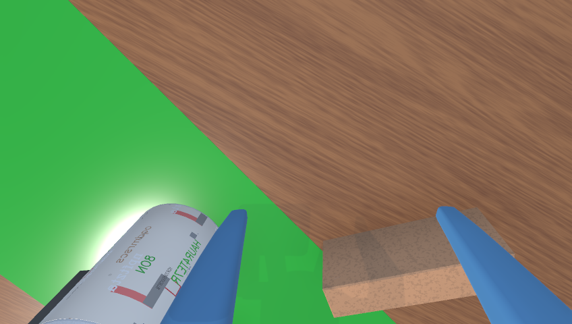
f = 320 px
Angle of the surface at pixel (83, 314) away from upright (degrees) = 0
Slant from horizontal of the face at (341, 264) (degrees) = 90
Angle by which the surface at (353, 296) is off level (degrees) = 0
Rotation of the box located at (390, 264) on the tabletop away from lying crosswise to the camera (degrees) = 20
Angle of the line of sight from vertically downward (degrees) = 25
